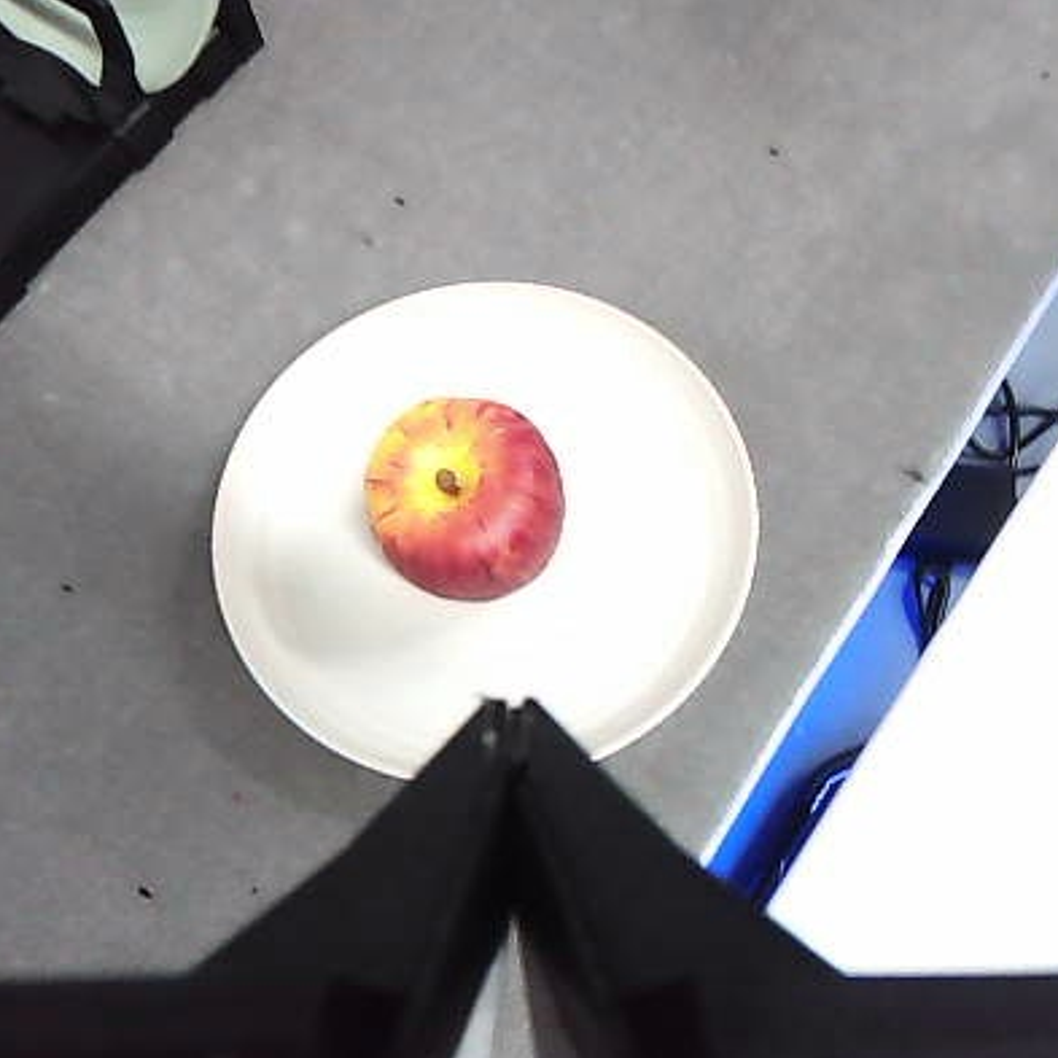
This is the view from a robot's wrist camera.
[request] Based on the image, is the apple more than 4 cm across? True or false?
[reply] True.
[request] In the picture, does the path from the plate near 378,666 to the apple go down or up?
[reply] Up.
